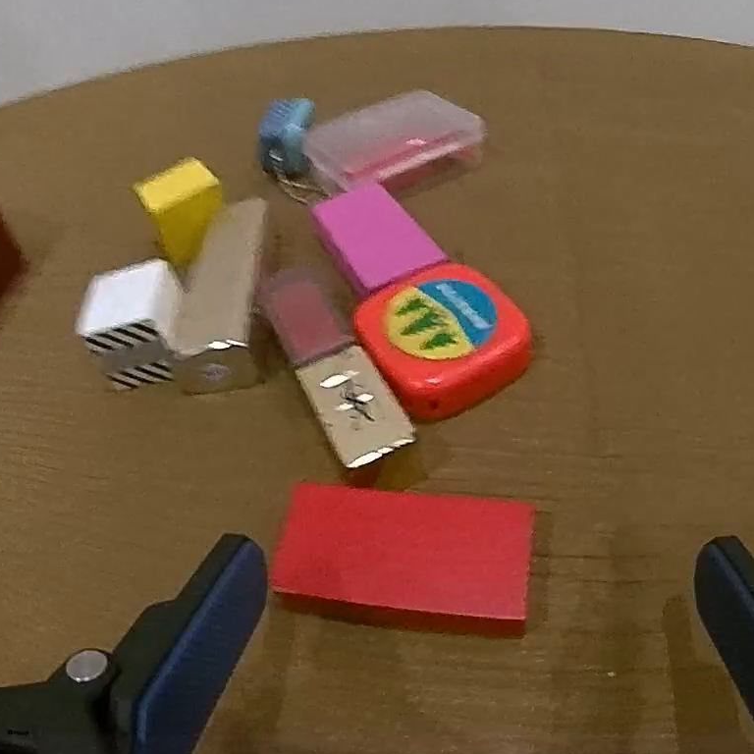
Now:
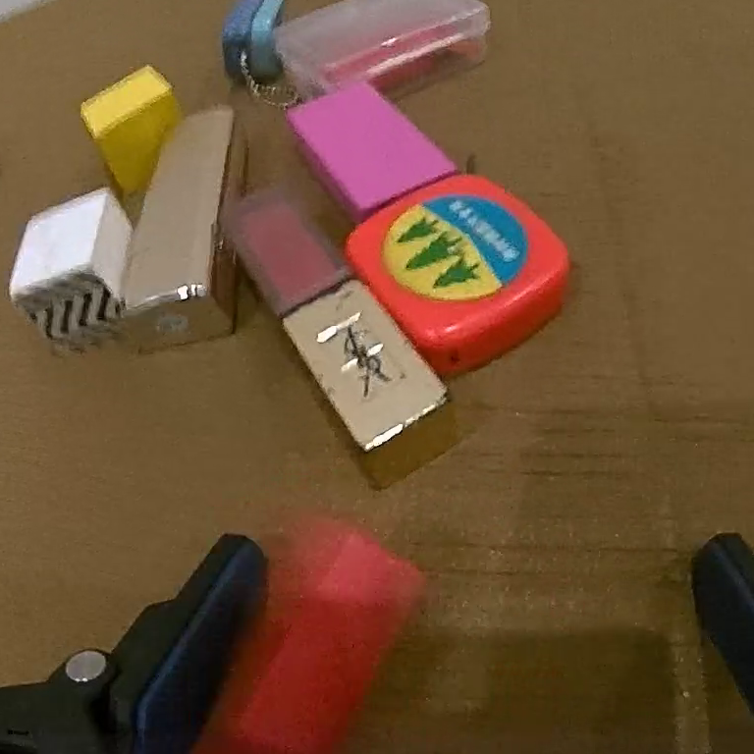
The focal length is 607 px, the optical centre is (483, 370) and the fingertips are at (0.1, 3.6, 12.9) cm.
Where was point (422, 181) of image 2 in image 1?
[418, 267]
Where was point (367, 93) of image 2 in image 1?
[378, 193]
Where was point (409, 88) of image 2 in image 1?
[414, 189]
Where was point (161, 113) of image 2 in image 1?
[208, 200]
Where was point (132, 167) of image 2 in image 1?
[182, 242]
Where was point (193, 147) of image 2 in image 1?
[234, 231]
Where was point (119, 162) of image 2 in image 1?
[171, 237]
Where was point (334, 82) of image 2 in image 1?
[351, 182]
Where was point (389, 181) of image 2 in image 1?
[391, 266]
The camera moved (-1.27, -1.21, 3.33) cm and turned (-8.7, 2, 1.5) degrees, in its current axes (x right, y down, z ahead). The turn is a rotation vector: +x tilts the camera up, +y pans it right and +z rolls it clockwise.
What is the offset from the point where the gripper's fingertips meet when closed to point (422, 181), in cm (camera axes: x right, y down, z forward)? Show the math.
Match in image 1: (418, 267)
Lens distortion: small
With the camera's turn undone = (418, 267) rotated by (8.7, -2, -1.5) degrees = (389, 170)
Parallax in x = 389 - 422 = -33 px
Pixels from centre = 389 - 483 = -94 px
Depth = (focal length · move right - pixels from centre · move ahead) / parallax = (607 · (-1.27) - (-94) · 3.33) / (-33) = (-770.89 - (-313.02)) / (-33) = -457.87 / (-33) = 13.9 cm
Right of the camera ≈ -1.4 cm
Down from the camera ≈ -4.5 cm
From the fingertips = (right, down, depth) - fingertips = (-1.4, -4.5, 13.9) - (0.1, 3.6, 12.9) = (-1.5, -8.1, 1.0) cm
Between the fingers? no
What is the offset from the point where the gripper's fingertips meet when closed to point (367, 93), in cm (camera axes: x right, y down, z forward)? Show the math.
Match in image 1: (378, 193)
Lens distortion: too large to triangulate
Estimated depth ≈ 16.1 cm
Right of the camera ≈ -3.4 cm
Down from the camera ≈ -8.0 cm
From the fingertips = (right, down, depth) - fingertips = (-3.4, -8.0, 16.1) - (0.1, 3.6, 12.9) = (-3.5, -11.6, 3.2) cm
Between the fingers? no
